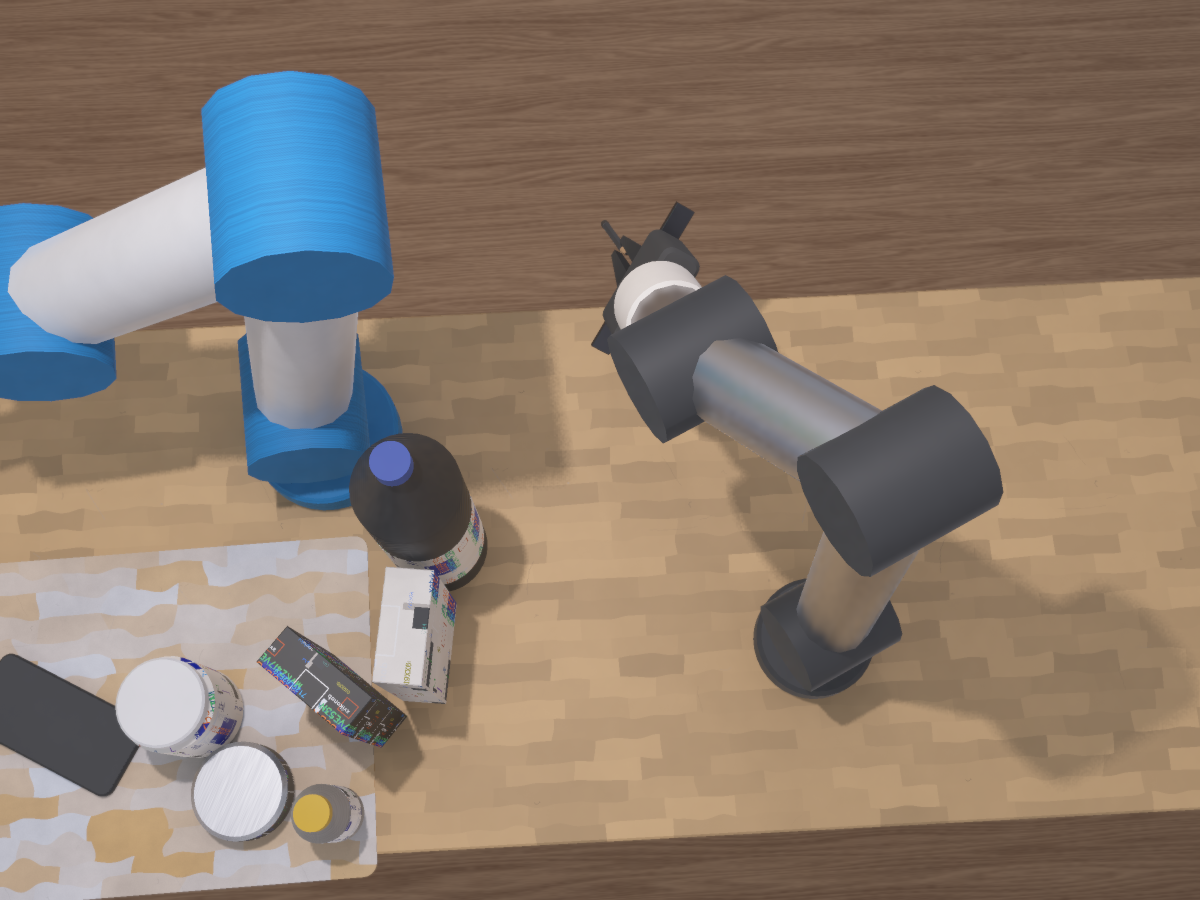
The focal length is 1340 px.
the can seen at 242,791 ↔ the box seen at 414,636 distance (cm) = 24.3
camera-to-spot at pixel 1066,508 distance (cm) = 127.2
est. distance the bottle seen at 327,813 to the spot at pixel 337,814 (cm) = 2.1
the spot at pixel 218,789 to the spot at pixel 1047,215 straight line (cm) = 167.2
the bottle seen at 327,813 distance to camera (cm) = 109.2
